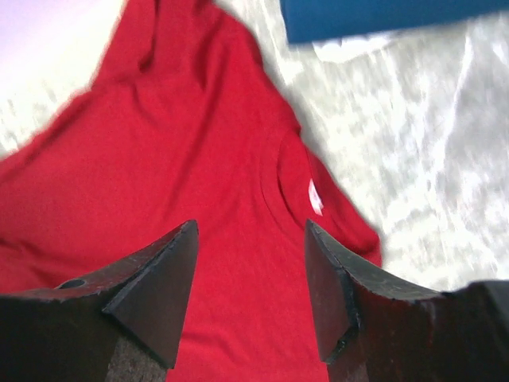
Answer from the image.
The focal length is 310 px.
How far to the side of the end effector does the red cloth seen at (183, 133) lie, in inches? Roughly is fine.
My estimate is 4 in left.
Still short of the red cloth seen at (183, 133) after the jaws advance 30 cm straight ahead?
Nope.
